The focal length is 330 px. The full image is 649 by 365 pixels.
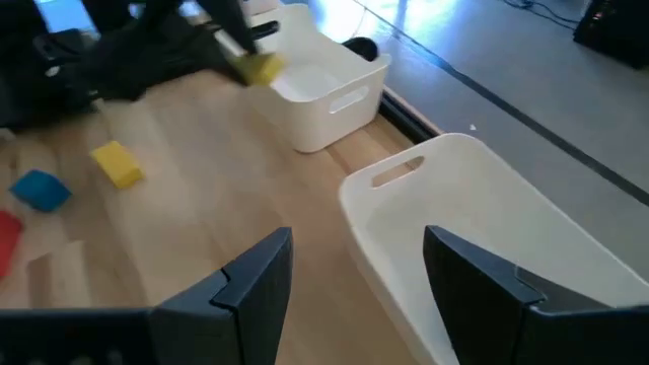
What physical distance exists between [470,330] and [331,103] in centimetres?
29.6

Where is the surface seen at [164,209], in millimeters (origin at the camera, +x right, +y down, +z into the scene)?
(-174, 27, 343)

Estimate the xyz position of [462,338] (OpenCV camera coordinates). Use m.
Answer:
(0.033, 0.039, 0.081)

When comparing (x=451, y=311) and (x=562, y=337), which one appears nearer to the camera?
(x=562, y=337)

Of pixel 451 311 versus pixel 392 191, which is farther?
pixel 392 191

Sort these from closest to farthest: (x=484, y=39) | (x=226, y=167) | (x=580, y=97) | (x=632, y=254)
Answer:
(x=226, y=167) < (x=632, y=254) < (x=580, y=97) < (x=484, y=39)

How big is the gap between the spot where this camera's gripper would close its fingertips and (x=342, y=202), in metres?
0.14

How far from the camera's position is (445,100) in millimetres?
1850

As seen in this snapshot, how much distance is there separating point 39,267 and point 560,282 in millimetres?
457

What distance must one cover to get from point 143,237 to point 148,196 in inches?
2.04

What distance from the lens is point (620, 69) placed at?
6.690 feet

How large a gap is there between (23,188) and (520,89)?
219.5 cm

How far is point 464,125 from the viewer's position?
172.0cm

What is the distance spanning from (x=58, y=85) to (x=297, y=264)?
1.293ft

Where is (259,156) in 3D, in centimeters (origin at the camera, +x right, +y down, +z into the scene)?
(-8.5, -3.1, 39.0)

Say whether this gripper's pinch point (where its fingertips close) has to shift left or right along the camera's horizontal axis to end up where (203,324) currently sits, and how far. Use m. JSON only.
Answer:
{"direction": "left", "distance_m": 0.029}

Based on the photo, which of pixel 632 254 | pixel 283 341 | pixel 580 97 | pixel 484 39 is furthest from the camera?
pixel 484 39

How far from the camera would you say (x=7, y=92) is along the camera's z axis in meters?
0.39

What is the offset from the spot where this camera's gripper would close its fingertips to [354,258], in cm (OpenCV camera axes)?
(1.1, 5.1, 19.6)

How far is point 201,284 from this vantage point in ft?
0.23

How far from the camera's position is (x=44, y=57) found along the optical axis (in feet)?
1.30

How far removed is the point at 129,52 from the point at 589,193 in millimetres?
1765

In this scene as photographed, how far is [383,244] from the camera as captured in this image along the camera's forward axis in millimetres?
316

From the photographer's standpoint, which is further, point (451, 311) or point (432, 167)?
point (432, 167)

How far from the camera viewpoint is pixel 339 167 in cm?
38.1

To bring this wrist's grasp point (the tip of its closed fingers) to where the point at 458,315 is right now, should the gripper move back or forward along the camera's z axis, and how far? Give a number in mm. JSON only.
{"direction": "back", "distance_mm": 26}

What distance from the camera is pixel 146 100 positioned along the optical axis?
45.6 cm
